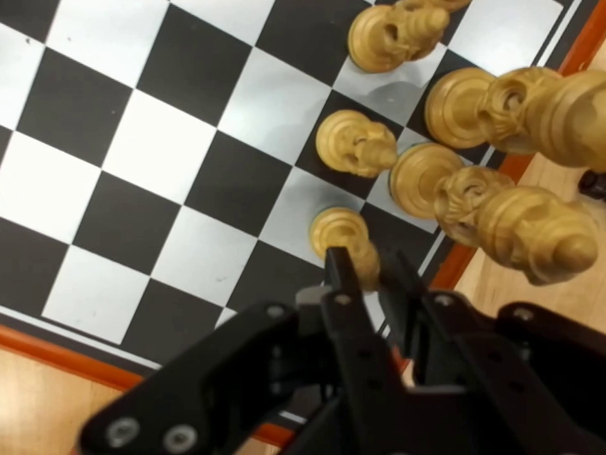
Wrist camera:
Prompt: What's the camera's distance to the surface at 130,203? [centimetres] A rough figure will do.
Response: Around 21 cm.

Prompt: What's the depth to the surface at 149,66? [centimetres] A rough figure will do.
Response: Estimated at 20 cm.

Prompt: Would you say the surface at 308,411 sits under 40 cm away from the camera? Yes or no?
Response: Yes.

